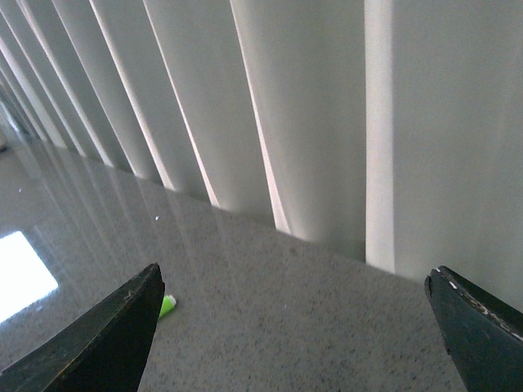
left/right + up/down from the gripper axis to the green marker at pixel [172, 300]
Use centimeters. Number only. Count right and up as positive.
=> -11.2, -21.9
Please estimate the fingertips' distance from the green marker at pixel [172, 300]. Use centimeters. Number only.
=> 31.1
